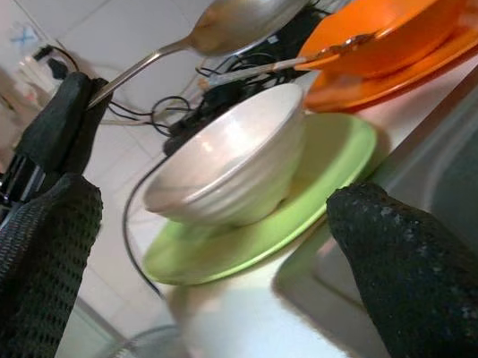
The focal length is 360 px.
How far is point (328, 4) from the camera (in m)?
0.659
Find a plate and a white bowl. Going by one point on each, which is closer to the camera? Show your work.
Plate: at (188, 253), depth ≈ 32.6 cm
White bowl: at (229, 175), depth ≈ 21.5 cm
Depths: 21.5 < 32.6
Answer: white bowl
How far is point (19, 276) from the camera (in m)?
0.061
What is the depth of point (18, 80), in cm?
71.9
